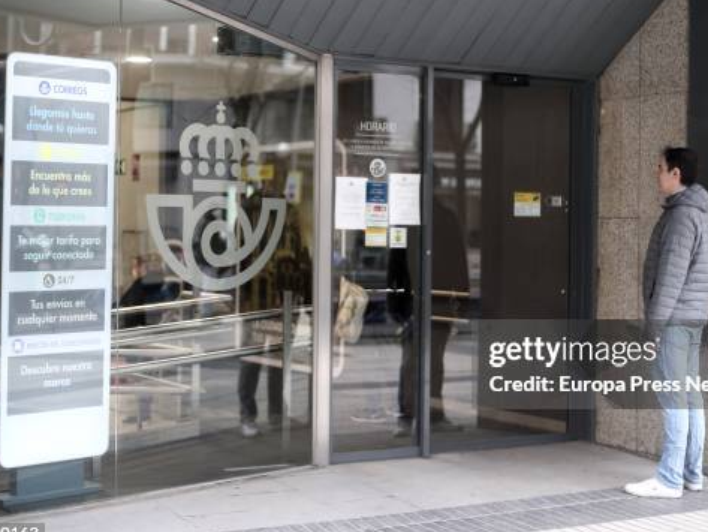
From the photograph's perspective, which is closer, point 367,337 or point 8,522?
point 8,522

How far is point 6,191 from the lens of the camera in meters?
6.33

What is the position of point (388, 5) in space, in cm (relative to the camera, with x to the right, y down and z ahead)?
(21, -158, 735)

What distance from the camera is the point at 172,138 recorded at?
723 centimetres

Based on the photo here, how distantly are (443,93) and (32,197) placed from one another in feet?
9.91

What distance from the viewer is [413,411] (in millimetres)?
8122

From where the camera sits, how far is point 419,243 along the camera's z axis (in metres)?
7.99

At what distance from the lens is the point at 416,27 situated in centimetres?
759

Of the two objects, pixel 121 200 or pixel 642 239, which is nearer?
pixel 121 200

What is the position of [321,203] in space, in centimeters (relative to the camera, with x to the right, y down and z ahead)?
(-21, -40, 765)

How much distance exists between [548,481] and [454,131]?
8.44 ft

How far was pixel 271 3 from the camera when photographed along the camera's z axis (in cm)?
710

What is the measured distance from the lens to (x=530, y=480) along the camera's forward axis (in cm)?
749

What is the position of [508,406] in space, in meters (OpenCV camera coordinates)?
(1.12, 1.03, 8.78)

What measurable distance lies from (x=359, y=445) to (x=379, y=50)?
8.42 feet

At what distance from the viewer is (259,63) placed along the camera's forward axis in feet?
24.6

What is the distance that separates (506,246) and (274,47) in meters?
2.33

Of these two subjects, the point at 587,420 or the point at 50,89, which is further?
the point at 587,420

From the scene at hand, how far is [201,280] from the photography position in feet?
24.0

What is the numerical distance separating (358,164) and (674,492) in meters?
2.83

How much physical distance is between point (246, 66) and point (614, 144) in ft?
8.67
